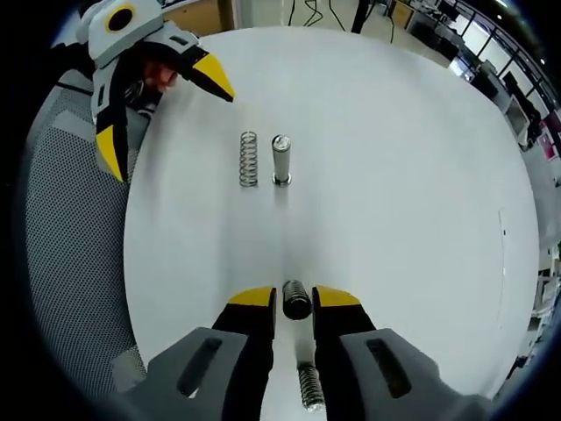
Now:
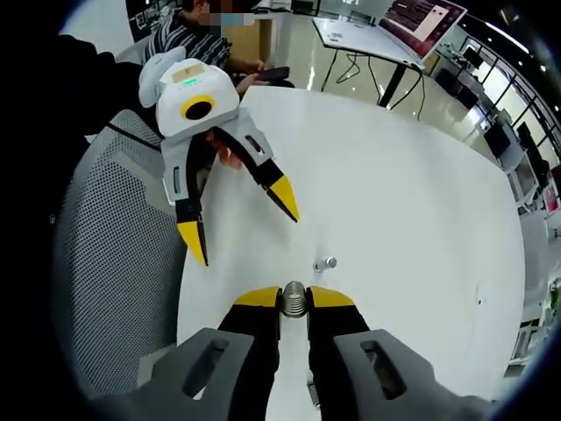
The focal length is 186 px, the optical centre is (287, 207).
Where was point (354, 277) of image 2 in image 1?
[338, 188]
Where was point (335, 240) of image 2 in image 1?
[300, 142]
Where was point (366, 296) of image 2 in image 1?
[363, 216]
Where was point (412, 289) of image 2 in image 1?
[427, 206]
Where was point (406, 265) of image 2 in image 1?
[410, 172]
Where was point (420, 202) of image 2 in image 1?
[408, 105]
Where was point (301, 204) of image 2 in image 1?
[250, 111]
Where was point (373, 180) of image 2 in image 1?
[343, 82]
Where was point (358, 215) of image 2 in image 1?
[328, 113]
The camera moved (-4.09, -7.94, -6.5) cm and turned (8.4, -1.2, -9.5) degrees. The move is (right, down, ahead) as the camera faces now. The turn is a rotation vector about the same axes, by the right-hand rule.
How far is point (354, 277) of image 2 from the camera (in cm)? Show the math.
Match in image 1: (338, 188)
Lens distortion: too large to triangulate
Depth by eye ≈ 22.6 cm
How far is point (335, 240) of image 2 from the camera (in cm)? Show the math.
Match in image 1: (300, 142)
Lens distortion: small
With the camera's turn undone = (300, 142) rotated by (-8.4, 1.2, 9.5) degrees = (311, 174)
Disparity in y = 174 − 240 = -66 px
Pixels from centre = 174 − 207 = -33 px
Depth = (focal length × move down − pixels from centre × move ahead) ÷ disparity = (186 × (-7.94) − (-33) × (-6.5)) ÷ (-66) = (-1476.84 − 214.5) ÷ (-66) = -1691.34 ÷ (-66) = 25.6 cm
